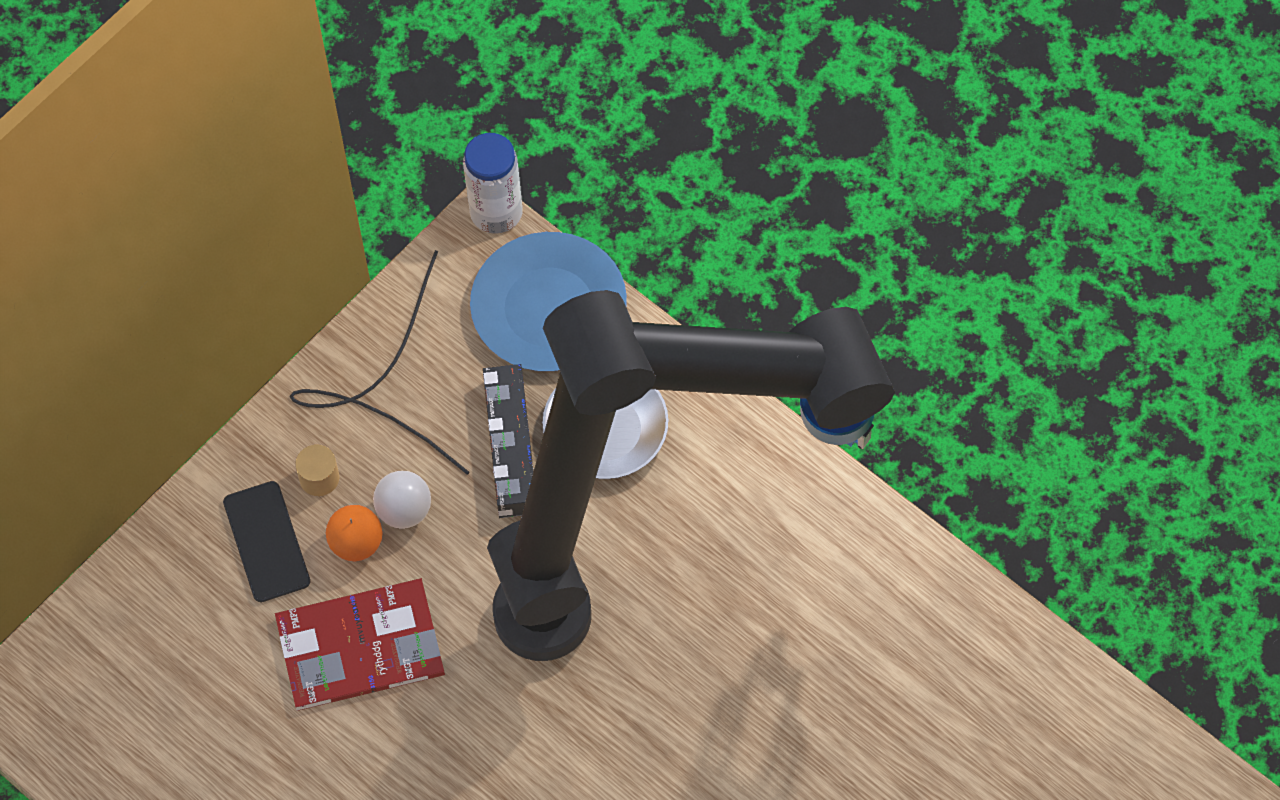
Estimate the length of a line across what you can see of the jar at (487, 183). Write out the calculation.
True size ~ 6.4 cm
Endpoints: (466, 185), (519, 180)
Size in pixels = sqrt((519 - 466)**2 + (185 - 180)**2) = 53 px
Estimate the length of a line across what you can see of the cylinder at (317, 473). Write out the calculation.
True size ~ 6.2 cm
Endpoints: (311, 445), (323, 495)
Size in pixels = sqrt((323 - 311)**2 + (495 - 445)**2) = 51 px
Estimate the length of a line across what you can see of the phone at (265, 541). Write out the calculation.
True size ~ 6.8 cm
Endpoints: (239, 550), (294, 532)
Size in pixels = sqrt((294 - 239)**2 + (550 - 532)**2) = 58 px
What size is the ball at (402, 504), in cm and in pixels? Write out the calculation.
True size ~ 6.7 cm
Endpoints: (402, 471), (402, 528)
Size in pixels = 528 - 471 = 57 px
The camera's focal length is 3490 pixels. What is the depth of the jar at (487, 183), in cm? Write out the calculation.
Distance from the camera = focal length * true size / size in pixels = 3490 * 6.4 / 53 = 421.4 cm
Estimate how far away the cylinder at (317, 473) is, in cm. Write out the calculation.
Distance from the camera = focal length * true size / size in pixels = 3490 * 6.2 / 51 = 424.3 cm
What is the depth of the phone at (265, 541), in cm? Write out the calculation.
Distance from the camera = focal length * true size / size in pixels = 3490 * 6.8 / 58 = 409.2 cm
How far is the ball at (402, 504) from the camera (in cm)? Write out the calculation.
Distance from the camera = focal length * true size / size in pixels = 3490 * 6.7 / 57 = 410.2 cm
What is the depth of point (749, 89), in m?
5.176
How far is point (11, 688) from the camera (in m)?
4.069
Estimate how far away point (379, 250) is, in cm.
507.3
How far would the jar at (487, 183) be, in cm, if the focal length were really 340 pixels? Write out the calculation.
Distance from the camera = focal length * true size / size in pixels = 340 * 6.4 / 53 = 41.1 cm
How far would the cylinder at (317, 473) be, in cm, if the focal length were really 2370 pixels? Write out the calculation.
Distance from the camera = focal length * true size / size in pixels = 2370 * 6.2 / 51 = 288.1 cm
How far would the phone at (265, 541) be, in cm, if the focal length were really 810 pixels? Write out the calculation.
Distance from the camera = focal length * true size / size in pixels = 810 * 6.8 / 58 = 95.0 cm
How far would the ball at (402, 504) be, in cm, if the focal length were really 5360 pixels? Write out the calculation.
Distance from the camera = focal length * true size / size in pixels = 5360 * 6.7 / 57 = 630.0 cm
